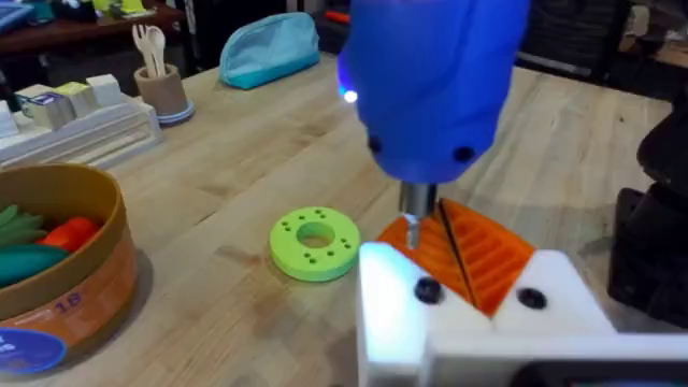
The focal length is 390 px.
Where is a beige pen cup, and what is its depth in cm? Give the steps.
Position in the image: (161, 91)
Opposite edges: (142, 96), (181, 84)
Span in pixels = √((181 − 142)² + (96 − 84)²) = 41 px
Actual span ≈ 5.5 cm
Distance = focal length × actual span ÷ span in pixels = 390 × 5.5 ÷ 41 = 52.3 cm
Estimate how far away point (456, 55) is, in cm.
8.8
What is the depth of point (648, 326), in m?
0.344
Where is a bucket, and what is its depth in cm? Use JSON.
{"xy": [74, 281], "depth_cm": 24.8}
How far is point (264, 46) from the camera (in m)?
0.690
